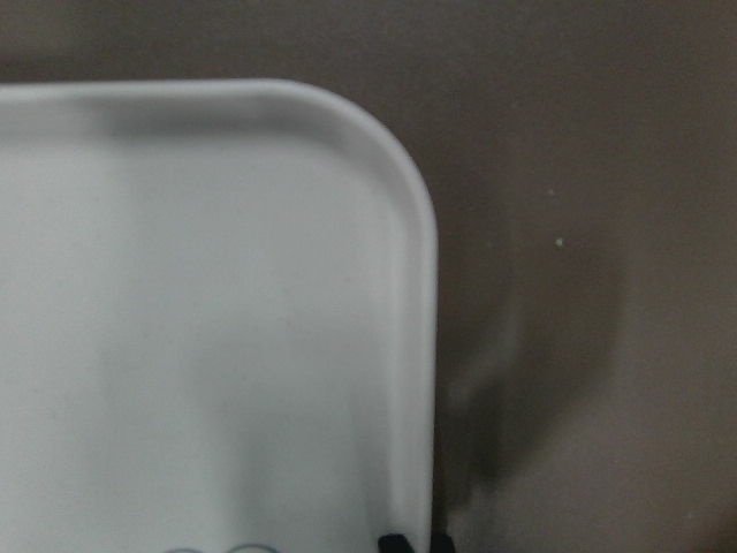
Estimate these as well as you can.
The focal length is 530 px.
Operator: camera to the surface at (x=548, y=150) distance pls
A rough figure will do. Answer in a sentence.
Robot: The camera is 12 cm from the surface at (x=548, y=150).
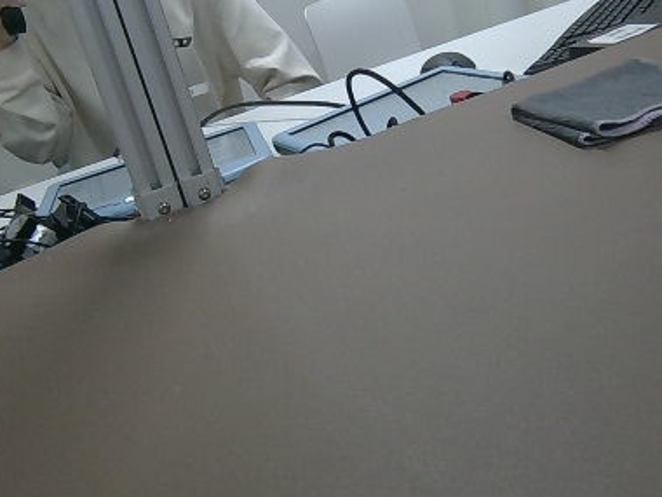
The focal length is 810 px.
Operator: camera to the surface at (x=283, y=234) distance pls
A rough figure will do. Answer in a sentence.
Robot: The camera is 55 cm from the surface at (x=283, y=234).
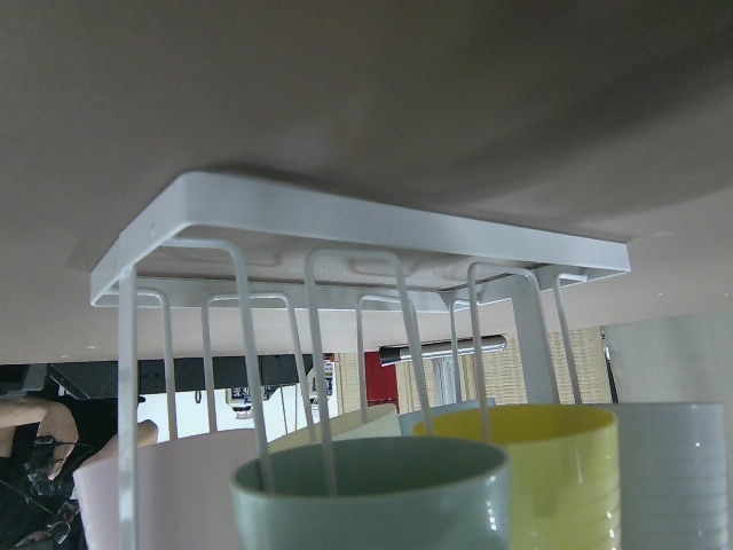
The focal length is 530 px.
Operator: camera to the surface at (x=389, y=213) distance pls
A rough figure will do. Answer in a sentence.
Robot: The camera is 18 cm from the surface at (x=389, y=213).
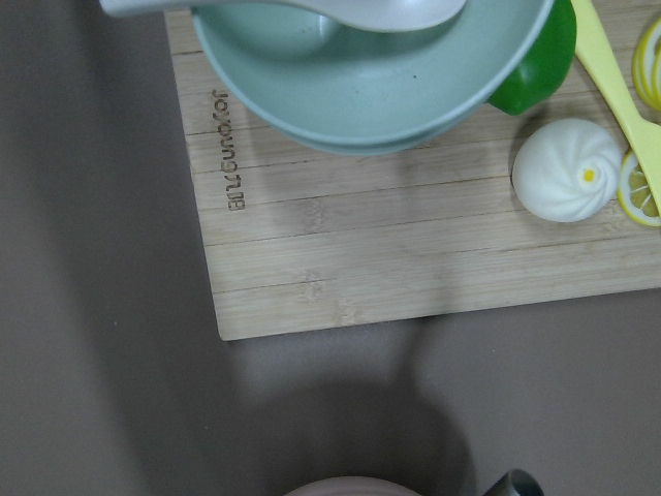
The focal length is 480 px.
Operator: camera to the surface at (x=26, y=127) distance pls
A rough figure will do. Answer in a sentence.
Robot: The camera is 29 cm from the surface at (x=26, y=127).
